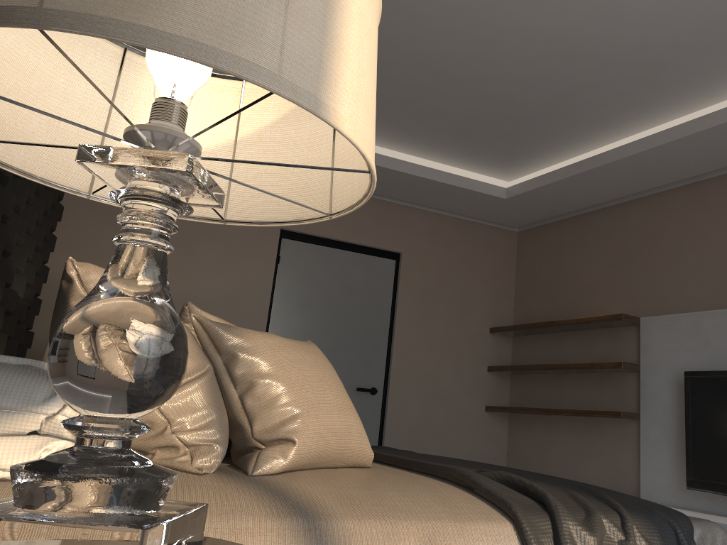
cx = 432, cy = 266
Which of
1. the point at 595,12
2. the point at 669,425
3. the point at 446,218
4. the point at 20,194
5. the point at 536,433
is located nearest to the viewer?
the point at 20,194

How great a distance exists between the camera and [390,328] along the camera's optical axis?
498 centimetres

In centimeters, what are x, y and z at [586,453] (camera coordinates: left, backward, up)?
(-112, -453, -136)

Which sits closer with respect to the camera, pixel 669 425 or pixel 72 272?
pixel 72 272

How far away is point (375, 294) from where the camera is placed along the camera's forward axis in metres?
4.99

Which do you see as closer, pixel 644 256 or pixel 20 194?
pixel 20 194

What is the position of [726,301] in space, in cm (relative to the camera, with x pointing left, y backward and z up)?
(-184, -391, -22)

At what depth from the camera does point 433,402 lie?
196 inches

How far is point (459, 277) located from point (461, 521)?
13.0ft

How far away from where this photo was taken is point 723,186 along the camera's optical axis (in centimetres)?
409

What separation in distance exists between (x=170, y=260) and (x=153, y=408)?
402 cm

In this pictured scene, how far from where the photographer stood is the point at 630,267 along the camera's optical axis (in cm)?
456

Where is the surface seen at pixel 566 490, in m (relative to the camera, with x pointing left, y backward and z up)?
(-0.36, -1.68, -0.60)

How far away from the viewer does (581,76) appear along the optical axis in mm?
3451

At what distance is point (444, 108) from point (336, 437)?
2738 mm

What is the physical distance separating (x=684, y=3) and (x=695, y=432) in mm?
2387

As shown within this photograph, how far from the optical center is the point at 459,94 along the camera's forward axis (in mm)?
3750

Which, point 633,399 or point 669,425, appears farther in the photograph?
point 633,399

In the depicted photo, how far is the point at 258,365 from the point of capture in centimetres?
158

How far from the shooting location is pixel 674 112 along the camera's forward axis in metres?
3.75

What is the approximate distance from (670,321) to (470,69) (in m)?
2.11

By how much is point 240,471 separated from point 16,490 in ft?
3.15

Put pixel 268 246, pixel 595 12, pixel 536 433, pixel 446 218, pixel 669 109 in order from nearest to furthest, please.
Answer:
1. pixel 595 12
2. pixel 669 109
3. pixel 268 246
4. pixel 536 433
5. pixel 446 218
